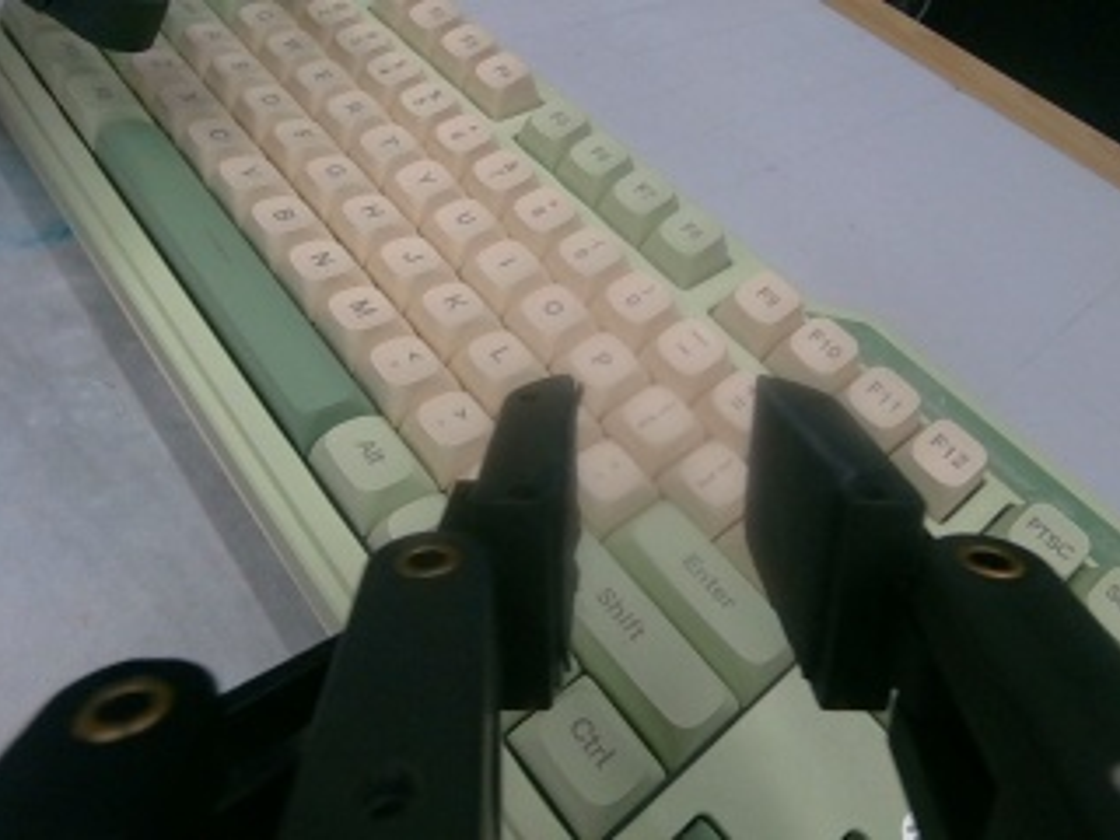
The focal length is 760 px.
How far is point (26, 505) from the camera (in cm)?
16.2
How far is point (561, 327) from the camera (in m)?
0.181
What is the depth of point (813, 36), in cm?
38.4
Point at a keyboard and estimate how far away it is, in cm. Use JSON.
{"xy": [386, 239], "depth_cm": 19.3}
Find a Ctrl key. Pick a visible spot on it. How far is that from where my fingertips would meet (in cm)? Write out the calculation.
Where the fingertips would meet: pixel (664, 464), depth: about 11.2 cm
Ctrl key: pixel (596, 775), depth: about 12.4 cm
Ahead = object depth - fingertip depth = 12.4 - 11.2 = 1.2 cm
Right of the fingertips: about -1.0 cm
Down from the fingertips: about 5.2 cm
Straight-line distance = sqrt(ahead^2 + right^2 + down^2) = sqrt(1.2^2 + (-1.0)^2 + 5.2^2) = 5.4 cm
